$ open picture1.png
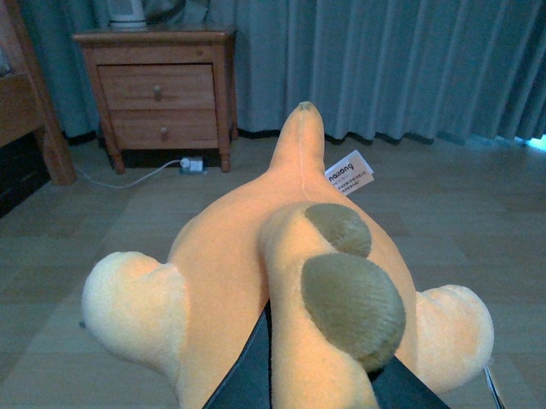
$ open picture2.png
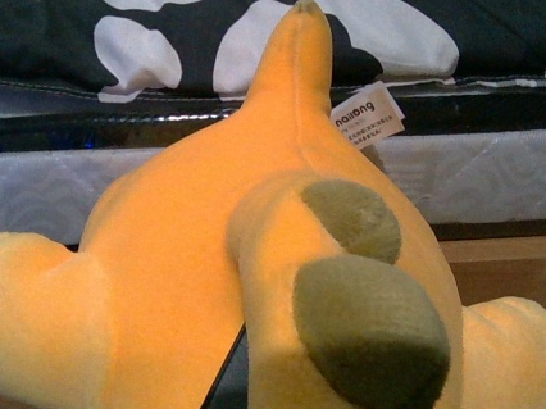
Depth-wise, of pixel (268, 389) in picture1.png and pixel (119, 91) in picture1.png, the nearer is pixel (268, 389) in picture1.png.
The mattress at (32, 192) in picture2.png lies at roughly 9.6 in from the camera.
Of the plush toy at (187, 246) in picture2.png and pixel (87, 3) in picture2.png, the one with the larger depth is pixel (87, 3) in picture2.png.
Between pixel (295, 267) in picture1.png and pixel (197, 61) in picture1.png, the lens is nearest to pixel (295, 267) in picture1.png.
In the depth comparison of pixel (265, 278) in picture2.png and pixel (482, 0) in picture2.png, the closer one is pixel (265, 278) in picture2.png.
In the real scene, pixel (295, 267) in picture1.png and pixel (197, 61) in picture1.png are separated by 46.5 in, point to point.
